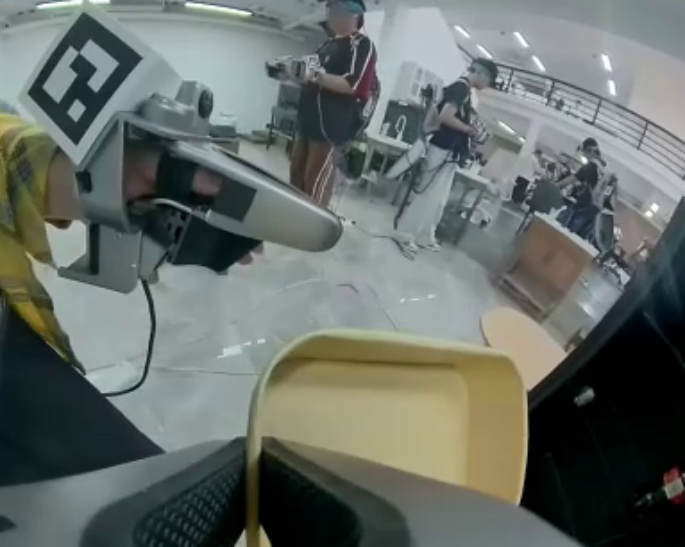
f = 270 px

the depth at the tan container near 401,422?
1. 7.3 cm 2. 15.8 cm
2
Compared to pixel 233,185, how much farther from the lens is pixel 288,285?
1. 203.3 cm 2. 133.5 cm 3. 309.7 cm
2
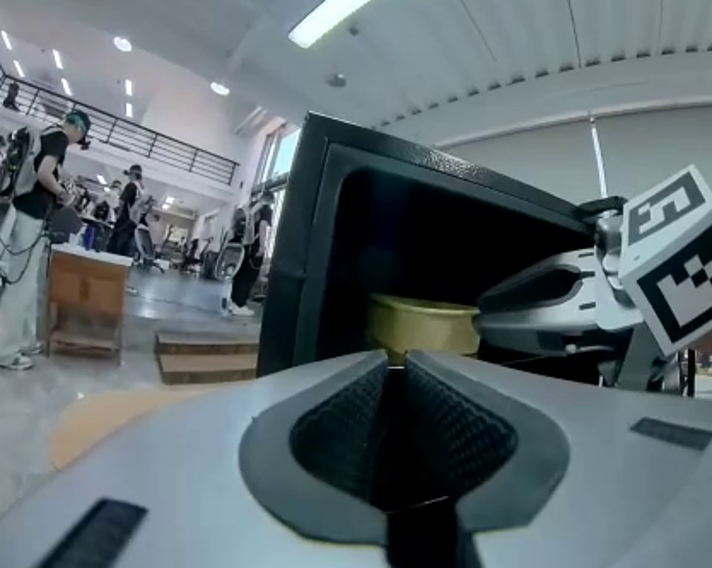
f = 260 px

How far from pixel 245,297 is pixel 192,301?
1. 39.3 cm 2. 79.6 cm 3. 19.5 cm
2
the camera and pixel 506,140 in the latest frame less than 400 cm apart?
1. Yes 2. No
1
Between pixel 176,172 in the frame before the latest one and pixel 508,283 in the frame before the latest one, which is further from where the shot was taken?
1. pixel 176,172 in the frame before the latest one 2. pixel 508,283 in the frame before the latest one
2
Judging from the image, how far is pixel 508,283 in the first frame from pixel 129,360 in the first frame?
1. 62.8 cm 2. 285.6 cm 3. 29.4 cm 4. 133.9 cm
2
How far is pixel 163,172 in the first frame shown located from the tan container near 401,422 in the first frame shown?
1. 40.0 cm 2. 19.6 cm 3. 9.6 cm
2
